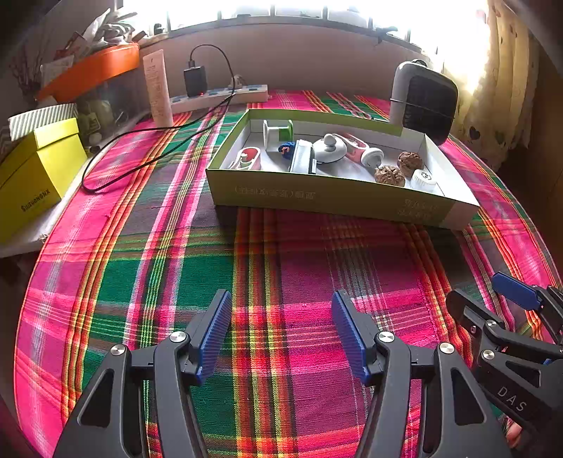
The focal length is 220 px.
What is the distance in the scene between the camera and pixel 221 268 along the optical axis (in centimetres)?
13.9

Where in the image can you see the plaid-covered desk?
(282, 268)

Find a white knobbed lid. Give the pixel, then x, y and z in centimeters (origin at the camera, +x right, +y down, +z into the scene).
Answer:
(329,149), at (4.8, -9.0, 20.0)

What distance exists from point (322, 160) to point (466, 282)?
177 mm

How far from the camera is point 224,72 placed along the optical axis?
0.43m

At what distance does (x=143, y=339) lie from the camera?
0.10m

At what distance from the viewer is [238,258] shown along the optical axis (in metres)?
0.14

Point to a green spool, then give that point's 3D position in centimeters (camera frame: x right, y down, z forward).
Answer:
(278, 133), at (-0.3, -11.4, 21.4)

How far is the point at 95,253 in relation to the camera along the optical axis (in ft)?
0.47

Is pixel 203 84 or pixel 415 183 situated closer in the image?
pixel 415 183

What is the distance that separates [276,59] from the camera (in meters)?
0.42

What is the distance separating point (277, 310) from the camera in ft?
0.40

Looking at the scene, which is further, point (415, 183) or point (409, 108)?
point (409, 108)

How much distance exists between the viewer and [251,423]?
8.0cm

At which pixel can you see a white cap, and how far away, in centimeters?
(424, 179), 17.8 centimeters

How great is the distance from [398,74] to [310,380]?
0.38 metres

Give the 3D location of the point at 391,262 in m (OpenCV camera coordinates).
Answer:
(0.080, 0.017, 0.142)

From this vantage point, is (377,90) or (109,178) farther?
(377,90)

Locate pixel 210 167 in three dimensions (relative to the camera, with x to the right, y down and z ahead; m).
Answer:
(-0.054, -0.054, 0.152)

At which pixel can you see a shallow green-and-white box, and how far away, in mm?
[338, 203], 158 mm

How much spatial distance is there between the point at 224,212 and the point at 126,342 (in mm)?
124

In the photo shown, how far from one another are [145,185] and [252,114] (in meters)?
0.15
